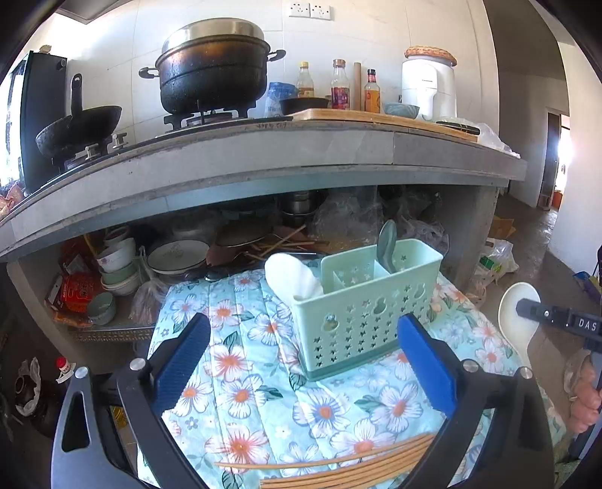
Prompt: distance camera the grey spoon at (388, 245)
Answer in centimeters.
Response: Roughly 24.6 cm from the viewpoint.

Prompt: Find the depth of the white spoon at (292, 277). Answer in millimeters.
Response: Its depth is about 210 mm.

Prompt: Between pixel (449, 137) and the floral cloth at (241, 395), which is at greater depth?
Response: Pixel (449, 137), I'd say.

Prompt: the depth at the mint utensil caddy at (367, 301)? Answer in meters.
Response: The depth is 0.228 m.

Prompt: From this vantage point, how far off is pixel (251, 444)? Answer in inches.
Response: Its depth is about 7.3 in.

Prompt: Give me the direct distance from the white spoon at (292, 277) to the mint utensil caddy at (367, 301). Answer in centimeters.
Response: Just about 8.3 cm.

